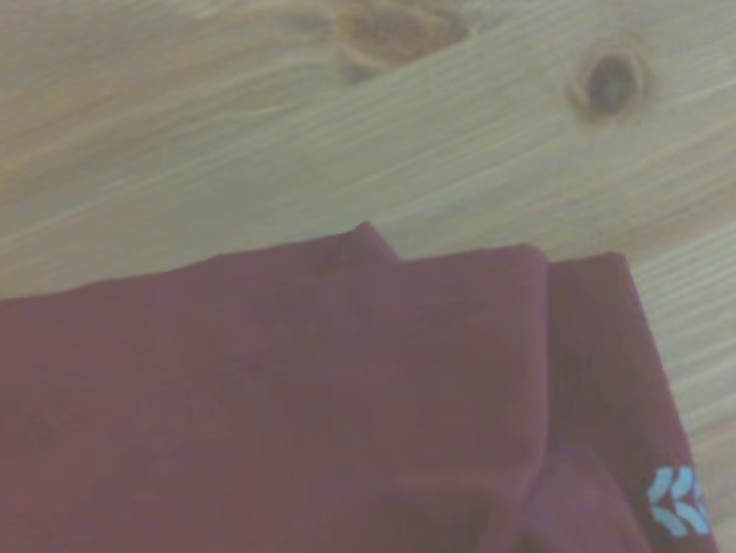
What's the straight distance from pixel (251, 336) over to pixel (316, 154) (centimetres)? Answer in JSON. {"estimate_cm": 5.6}
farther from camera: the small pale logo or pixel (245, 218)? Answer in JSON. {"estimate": "pixel (245, 218)"}
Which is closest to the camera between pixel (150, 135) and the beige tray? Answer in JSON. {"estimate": null}
